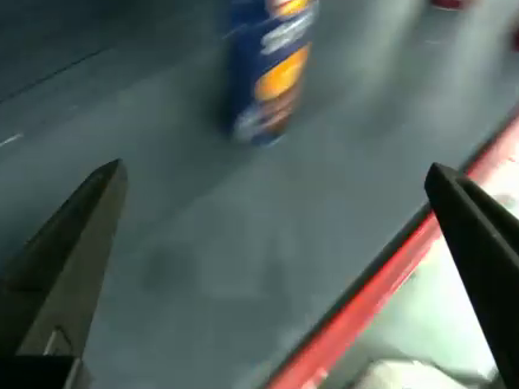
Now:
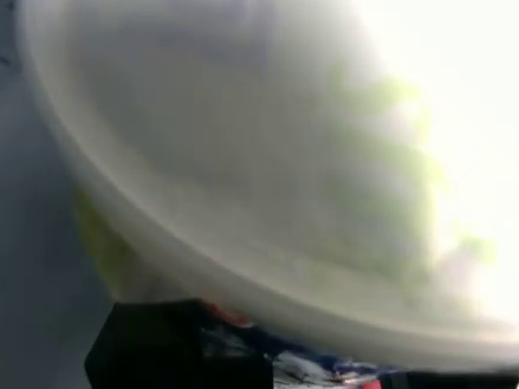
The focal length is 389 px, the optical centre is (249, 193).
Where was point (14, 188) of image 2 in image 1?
[197, 98]
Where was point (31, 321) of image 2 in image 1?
[190, 164]
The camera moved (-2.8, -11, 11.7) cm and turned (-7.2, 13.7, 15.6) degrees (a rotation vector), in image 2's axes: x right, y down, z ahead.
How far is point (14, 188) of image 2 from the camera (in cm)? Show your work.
In image 1: (197, 98)
Lens distortion: small
Without the rotation = (197, 98) rotated by (7.2, -13.7, -15.6) degrees = (60, 69)
Shift in y = 69 - 188 = -119 px
Pixels from centre = 69 - 193 = -124 px
Depth = (focal length · move down - pixels from centre · move ahead) / shift = (389 · (-11) - (-124) · 11.7) / (-119) = (-4279 - (-1450.8)) / (-119) = -2828.2 / (-119) = 23.8 cm
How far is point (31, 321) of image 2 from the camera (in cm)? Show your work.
In image 1: (190, 164)
Lens distortion: small
Without the rotation = (190, 164) rotated by (7.2, -13.7, -15.6) degrees = (75, 143)
Shift in y = 143 - 321 = -178 px
Pixels from centre = 143 - 193 = -50 px
Depth = (focal length · move down - pixels from centre · move ahead) / shift = (389 · (-11) - (-50) · 11.7) / (-178) = (-4279 - (-585)) / (-178) = -3694 / (-178) = 20.8 cm
